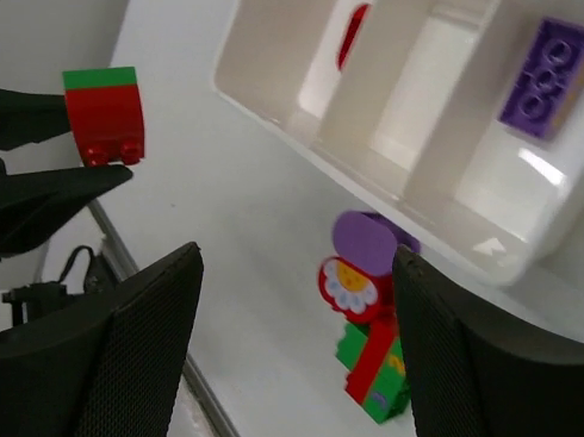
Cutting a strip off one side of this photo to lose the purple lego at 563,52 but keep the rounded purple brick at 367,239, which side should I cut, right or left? right
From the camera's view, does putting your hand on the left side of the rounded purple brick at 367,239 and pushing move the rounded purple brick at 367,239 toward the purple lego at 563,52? yes
